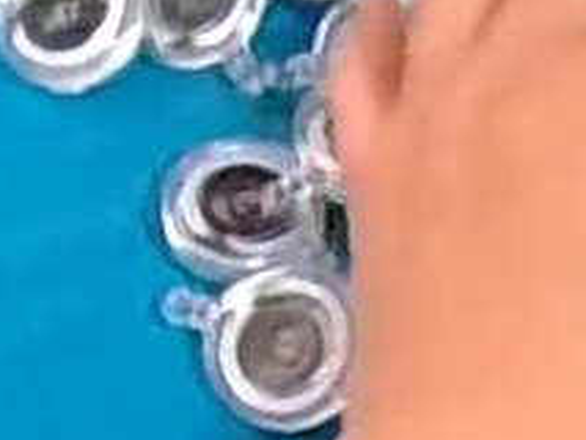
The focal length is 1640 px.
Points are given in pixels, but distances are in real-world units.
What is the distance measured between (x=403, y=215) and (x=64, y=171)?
0.10 meters

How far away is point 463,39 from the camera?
276mm

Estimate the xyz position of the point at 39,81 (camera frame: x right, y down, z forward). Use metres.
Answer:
(-0.053, -0.029, 0.351)

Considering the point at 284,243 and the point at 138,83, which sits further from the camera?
the point at 138,83

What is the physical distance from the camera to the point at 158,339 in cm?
31.9

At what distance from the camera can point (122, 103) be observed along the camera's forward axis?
1.149 ft

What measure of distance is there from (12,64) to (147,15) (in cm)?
3.0

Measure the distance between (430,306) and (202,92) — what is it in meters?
0.11

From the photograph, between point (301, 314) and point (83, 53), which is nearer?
point (301, 314)

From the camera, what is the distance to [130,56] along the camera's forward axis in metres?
0.35

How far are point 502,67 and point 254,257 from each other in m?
0.07

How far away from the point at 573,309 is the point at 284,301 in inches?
3.46

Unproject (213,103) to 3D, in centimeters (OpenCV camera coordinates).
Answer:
(-1.7, -2.5, 34.8)

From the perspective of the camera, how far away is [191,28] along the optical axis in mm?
355

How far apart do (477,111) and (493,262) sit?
30 mm

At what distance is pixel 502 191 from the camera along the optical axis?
254 mm

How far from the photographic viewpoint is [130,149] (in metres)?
0.34

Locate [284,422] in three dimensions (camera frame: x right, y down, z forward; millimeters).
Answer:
(-1, 37, 303)

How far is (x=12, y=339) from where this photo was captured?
0.32 metres

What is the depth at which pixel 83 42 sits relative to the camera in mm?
349
